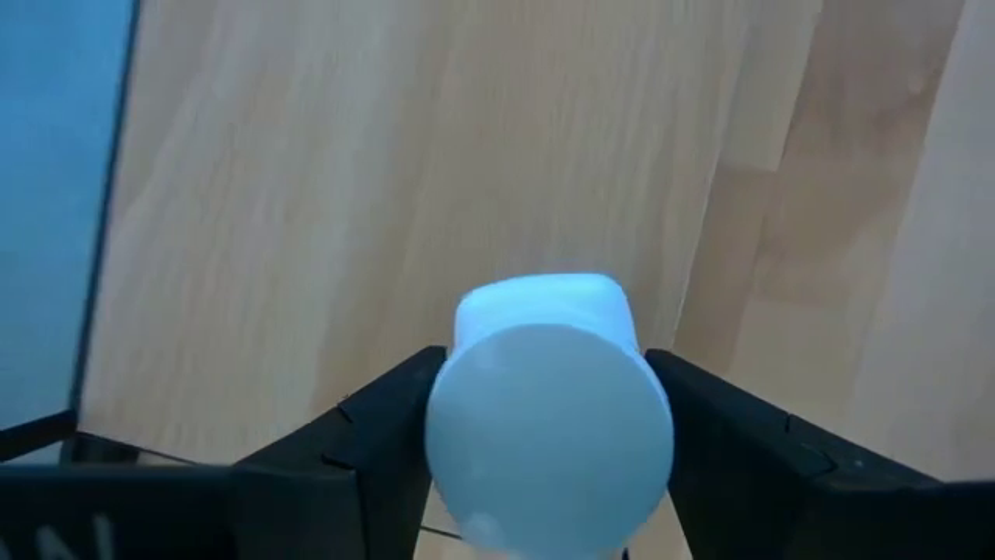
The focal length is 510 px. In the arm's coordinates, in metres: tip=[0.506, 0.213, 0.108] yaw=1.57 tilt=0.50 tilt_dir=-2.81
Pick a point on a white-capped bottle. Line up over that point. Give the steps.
White-capped bottle: pixel (548, 408)
Spot straight below the gripper: (547, 372)
Offset right in the picture ≈ 0.003 m
Offset up in the picture ≈ -0.004 m
Picture right, in the arm's axes = (cos(yaw), sin(yaw)) = (cos(1.57), sin(1.57)) = (0.001, 1.000)
Picture up, in the arm's axes = (-sin(yaw), cos(yaw)) = (-1.000, 0.001)
Move = offset right × picture right + offset up × picture up = 0.003 × (0.001, 1.000) + (-0.004) × (-1.000, 0.001) = (0.004, 0.003) m
New position = tip + move = (0.506, 0.213) + (0.004, 0.003) = (0.510, 0.216) m
Length of the move = √(0.004² + 0.003²) = 0.005 m
Lined up before moving (within 0.02 m)? 0.005 < 0.02, so yes
